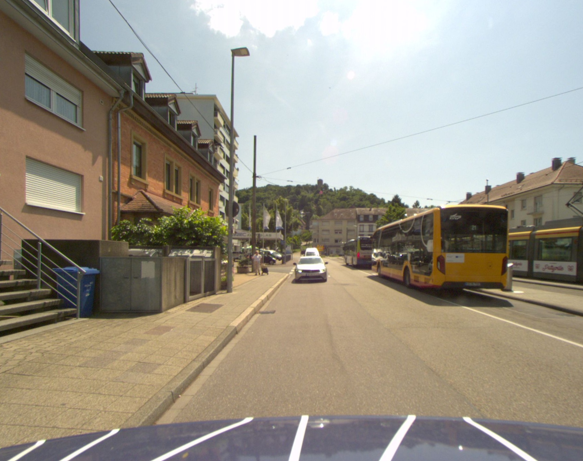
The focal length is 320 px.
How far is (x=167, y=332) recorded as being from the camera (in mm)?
6009

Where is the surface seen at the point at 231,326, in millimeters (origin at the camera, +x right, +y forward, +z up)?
(-1298, 6825, -2123)

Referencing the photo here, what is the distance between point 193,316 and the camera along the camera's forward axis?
25.0 feet

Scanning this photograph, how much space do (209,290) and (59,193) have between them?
5.37 meters

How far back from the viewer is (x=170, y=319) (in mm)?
7123

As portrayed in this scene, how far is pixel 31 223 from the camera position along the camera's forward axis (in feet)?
29.3

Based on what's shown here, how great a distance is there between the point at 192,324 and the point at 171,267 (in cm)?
176

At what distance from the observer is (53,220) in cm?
967

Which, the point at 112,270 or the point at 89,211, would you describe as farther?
the point at 89,211

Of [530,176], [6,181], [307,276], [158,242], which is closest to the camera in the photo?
[6,181]

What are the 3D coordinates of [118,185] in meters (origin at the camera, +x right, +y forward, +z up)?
(-6.61, 12.67, 1.66)

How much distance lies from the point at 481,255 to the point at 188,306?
9452 millimetres

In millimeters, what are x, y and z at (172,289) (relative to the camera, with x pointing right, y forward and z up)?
(-2931, 7864, -1493)

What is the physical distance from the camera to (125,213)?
1318 centimetres

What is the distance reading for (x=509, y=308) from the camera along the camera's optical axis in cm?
935

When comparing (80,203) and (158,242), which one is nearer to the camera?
(80,203)

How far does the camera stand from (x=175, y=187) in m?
19.0

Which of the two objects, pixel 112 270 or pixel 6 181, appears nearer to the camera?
pixel 112 270

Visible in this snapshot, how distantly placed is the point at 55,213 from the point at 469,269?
13033 mm

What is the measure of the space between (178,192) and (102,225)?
24.0 feet

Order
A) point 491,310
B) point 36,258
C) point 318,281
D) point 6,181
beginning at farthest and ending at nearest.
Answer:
point 318,281
point 491,310
point 6,181
point 36,258

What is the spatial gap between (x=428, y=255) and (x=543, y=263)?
1101 centimetres

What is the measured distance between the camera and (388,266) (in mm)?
17279
